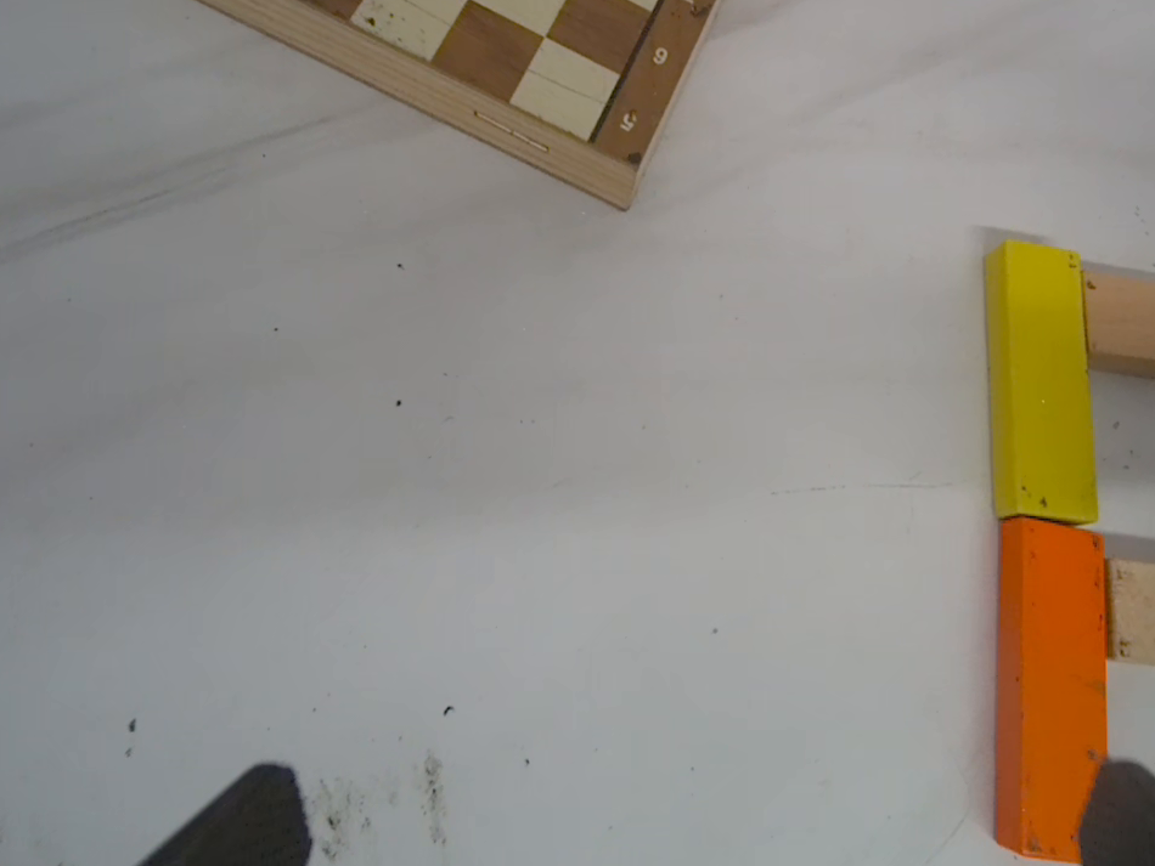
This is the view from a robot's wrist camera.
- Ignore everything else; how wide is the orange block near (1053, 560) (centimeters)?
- The orange block near (1053, 560): about 3.2 cm.
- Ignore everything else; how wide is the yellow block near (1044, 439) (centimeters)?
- The yellow block near (1044, 439): about 3.3 cm.
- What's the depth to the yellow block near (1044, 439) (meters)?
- The camera is 0.264 m from the yellow block near (1044, 439).
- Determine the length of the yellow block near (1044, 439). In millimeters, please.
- I'd say 88 mm.
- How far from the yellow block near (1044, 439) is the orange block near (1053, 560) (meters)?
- Around 0.036 m, point to point.
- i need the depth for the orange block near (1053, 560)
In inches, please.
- Somewhere near 10.0 in.
